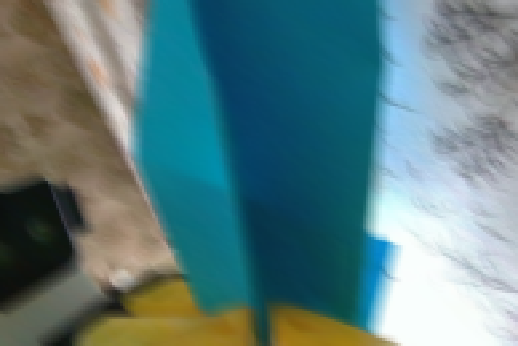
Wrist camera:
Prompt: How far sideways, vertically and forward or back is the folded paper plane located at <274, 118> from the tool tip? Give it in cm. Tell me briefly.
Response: Go 0.2 centimetres to the right, 4.7 centimetres up and 0.7 centimetres forward.

